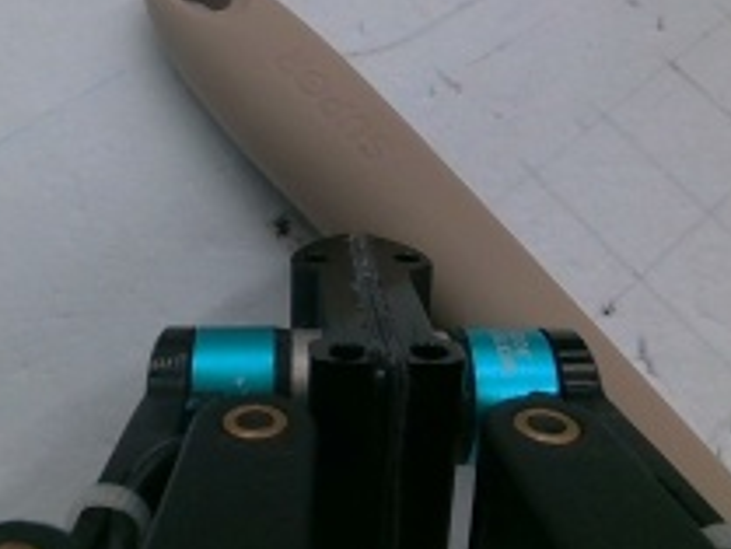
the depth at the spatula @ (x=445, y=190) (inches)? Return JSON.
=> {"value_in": 3.9}
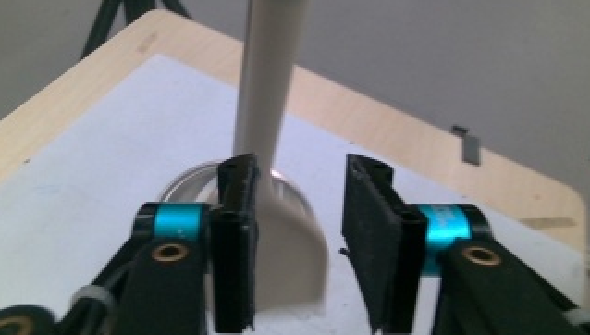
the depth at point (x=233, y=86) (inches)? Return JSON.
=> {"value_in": 18.7}
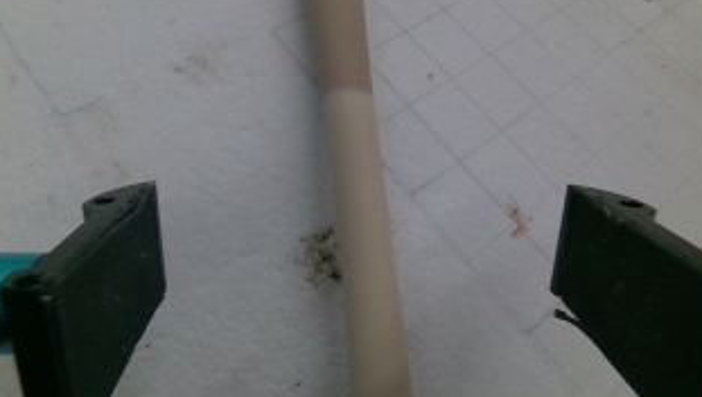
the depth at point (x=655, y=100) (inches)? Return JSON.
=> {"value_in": 6.9}
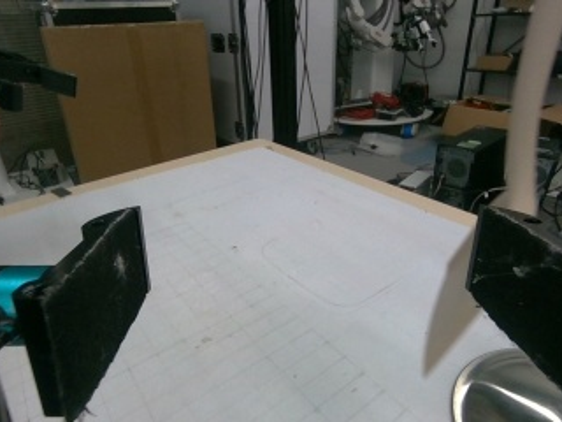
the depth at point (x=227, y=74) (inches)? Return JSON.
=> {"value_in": 98.9}
